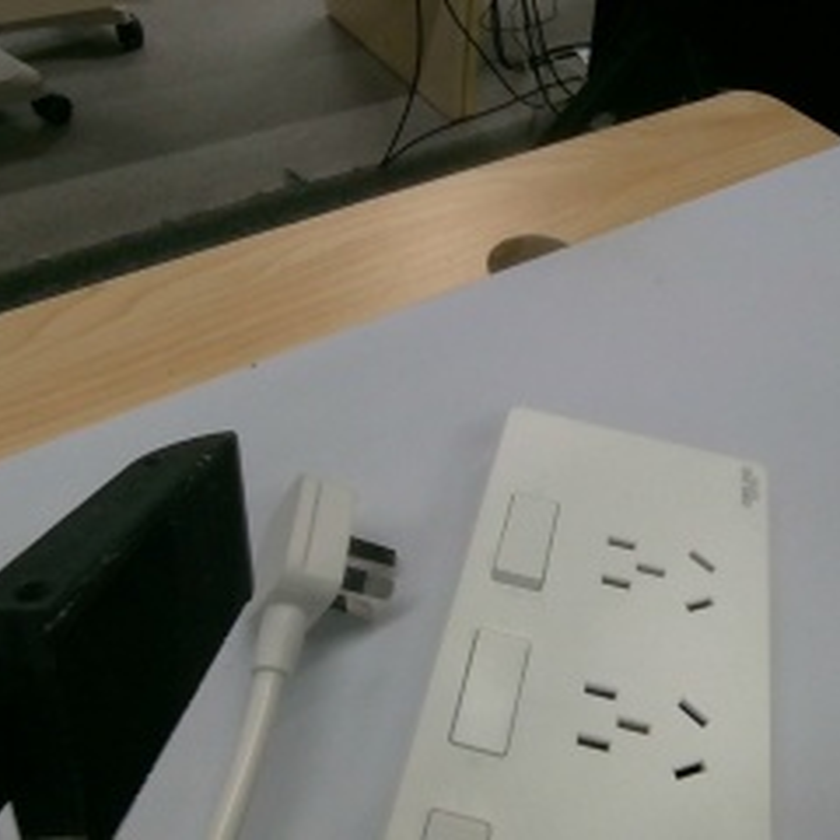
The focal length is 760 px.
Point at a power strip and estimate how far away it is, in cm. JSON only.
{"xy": [589, 736], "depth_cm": 18.0}
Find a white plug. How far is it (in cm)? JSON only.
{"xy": [337, 568], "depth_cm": 19.7}
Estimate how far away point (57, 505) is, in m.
0.235
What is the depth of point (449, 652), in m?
0.191
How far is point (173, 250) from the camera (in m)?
1.275
